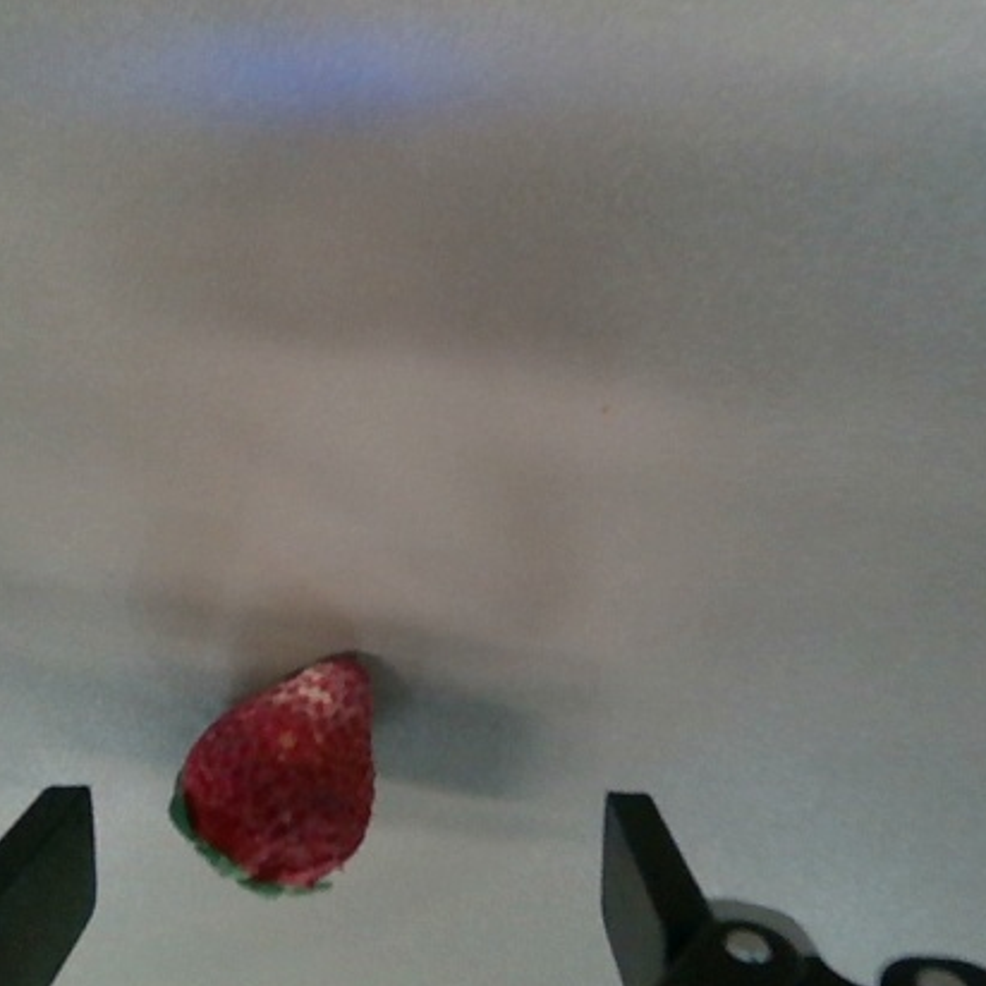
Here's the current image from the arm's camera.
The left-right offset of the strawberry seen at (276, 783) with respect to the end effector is 0.011 m left.
